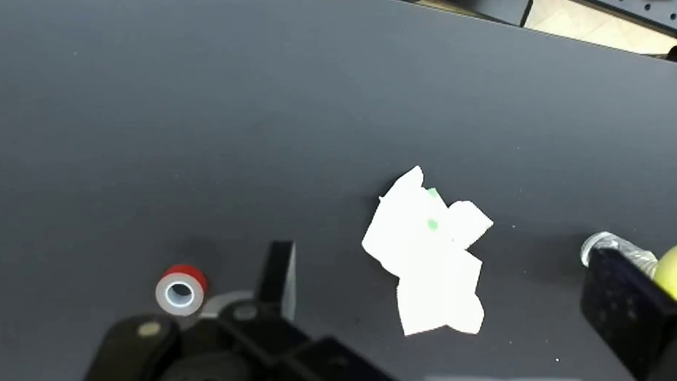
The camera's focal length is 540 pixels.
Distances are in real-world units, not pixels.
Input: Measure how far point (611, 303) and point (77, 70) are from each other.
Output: Estimated: 534 mm.
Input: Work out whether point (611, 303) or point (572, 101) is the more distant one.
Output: Point (572, 101), I'd say.
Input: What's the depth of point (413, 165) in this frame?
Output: It's about 588 mm away.
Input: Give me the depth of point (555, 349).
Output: Around 669 mm.
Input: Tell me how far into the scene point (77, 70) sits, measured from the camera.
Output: It's roughly 536 mm from the lens.
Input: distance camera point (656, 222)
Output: Estimated at 626 mm.
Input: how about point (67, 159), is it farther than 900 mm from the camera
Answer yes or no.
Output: No.
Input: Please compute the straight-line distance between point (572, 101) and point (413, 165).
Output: approx 182 mm
